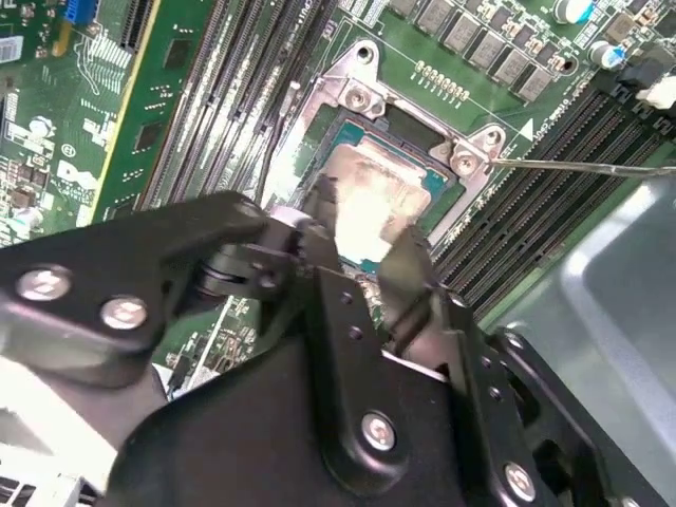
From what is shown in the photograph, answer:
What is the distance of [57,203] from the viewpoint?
176 millimetres

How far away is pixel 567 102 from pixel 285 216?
0.361ft

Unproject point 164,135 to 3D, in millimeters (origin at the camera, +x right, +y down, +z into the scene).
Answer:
(-62, -42, 152)

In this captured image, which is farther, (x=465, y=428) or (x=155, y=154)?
(x=155, y=154)

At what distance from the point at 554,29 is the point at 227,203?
11.9cm

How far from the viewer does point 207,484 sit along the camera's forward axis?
0.166ft

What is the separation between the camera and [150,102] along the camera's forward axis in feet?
0.424

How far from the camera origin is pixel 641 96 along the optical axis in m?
0.133

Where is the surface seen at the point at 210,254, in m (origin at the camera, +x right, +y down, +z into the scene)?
(-0.028, 0.001, 0.094)

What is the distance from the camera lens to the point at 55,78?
14.8cm

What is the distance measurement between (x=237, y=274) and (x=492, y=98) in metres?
0.109

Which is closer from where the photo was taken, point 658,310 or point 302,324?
point 302,324

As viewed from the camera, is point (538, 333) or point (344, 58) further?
point (538, 333)

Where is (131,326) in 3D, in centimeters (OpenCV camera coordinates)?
(-3.0, 1.1, 6.2)

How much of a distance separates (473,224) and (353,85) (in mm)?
75

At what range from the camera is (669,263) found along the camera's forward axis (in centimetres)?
14.5

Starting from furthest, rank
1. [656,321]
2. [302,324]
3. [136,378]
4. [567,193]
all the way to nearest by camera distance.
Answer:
1. [567,193]
2. [656,321]
3. [302,324]
4. [136,378]

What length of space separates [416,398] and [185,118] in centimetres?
12.6

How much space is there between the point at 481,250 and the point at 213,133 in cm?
11.8

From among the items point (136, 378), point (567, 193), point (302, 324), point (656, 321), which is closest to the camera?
point (136, 378)

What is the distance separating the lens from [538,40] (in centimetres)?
13.6

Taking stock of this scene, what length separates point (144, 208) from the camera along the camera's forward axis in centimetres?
17.1

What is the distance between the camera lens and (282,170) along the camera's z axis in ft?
0.533
